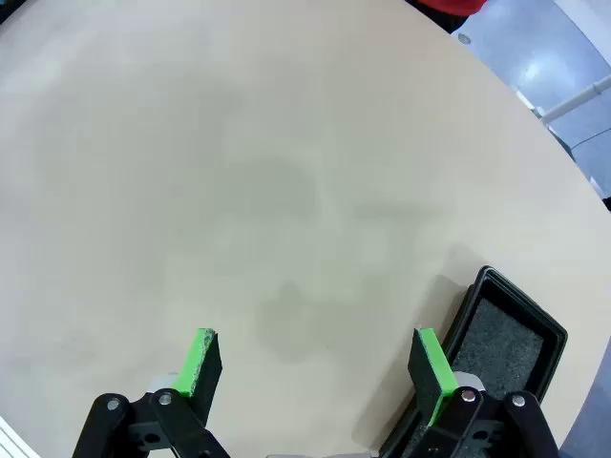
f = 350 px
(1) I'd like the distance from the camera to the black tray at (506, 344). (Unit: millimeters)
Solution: 262 mm
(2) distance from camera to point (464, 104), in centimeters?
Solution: 30.7 cm
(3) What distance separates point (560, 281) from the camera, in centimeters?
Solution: 29.7 cm
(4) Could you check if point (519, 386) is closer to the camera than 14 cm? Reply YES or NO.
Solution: NO
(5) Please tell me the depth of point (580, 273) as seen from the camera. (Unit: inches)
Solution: 12.0 in
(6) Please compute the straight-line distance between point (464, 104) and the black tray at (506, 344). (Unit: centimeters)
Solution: 23.7 cm
